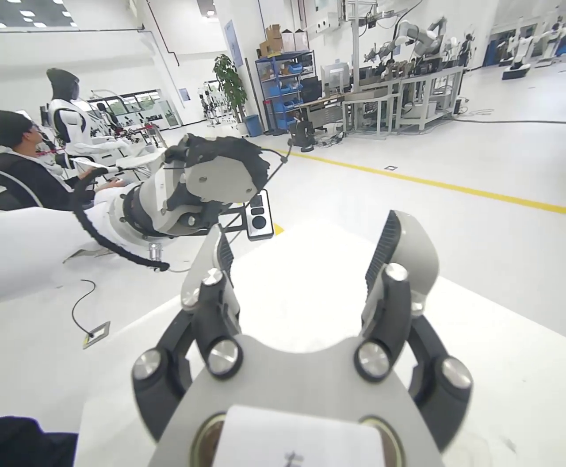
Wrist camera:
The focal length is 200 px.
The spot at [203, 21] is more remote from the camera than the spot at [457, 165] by 2.80 m.
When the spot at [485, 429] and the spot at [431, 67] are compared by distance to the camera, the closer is the spot at [485, 429].
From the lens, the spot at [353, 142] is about 3.48 m away.
